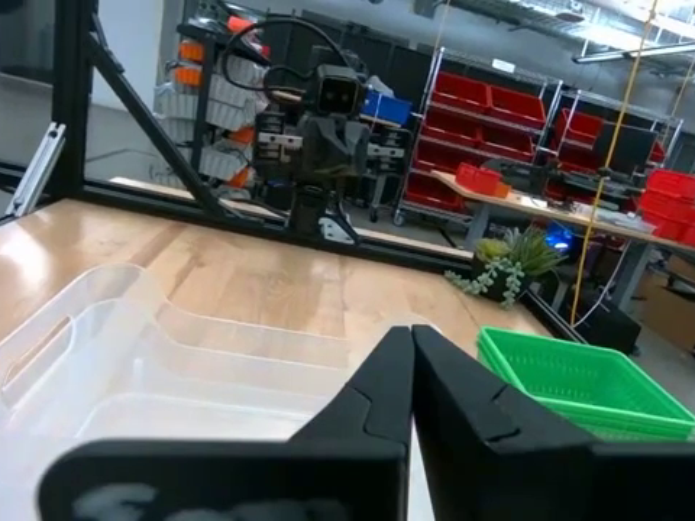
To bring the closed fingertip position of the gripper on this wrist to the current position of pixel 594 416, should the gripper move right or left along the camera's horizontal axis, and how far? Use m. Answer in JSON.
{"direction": "right", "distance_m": 0.162}

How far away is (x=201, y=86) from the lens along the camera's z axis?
8.218 feet

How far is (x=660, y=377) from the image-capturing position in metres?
2.63

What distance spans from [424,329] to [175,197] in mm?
739

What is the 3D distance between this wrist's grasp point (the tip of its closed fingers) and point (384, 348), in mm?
19

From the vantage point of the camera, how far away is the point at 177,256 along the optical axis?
1.940ft

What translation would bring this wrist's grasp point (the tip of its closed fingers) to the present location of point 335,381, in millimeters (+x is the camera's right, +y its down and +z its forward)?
(-25, 89, 308)

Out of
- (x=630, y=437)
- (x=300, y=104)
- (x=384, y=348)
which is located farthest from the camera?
(x=300, y=104)

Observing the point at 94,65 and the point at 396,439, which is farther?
the point at 94,65

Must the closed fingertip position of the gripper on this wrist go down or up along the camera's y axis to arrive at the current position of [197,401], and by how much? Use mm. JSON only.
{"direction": "down", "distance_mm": 86}

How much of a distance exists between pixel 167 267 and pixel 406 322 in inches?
11.43

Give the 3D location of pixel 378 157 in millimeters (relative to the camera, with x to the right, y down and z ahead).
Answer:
(38, -124, 563)

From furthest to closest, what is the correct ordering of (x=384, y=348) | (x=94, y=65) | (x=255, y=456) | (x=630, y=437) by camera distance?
1. (x=94, y=65)
2. (x=630, y=437)
3. (x=384, y=348)
4. (x=255, y=456)

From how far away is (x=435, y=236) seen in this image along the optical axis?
13.387 ft

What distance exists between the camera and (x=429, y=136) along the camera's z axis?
4205 mm

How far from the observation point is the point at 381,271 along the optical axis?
720 millimetres

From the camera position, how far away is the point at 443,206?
432.6cm

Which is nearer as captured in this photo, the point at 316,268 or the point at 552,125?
the point at 316,268

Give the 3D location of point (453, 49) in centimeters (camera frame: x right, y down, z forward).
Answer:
(103.3, -204.2, 450.3)

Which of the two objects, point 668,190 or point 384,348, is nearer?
point 384,348

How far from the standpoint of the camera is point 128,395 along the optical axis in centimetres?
33.9

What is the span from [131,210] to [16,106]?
15.115 feet

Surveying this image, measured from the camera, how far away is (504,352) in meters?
0.42

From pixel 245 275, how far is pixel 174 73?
2.32 meters

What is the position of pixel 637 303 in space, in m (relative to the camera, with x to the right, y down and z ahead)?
(2.179, 0.322, 3.427)

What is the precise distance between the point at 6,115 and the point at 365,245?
4.44m

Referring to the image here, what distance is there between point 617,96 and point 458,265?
4.88 meters
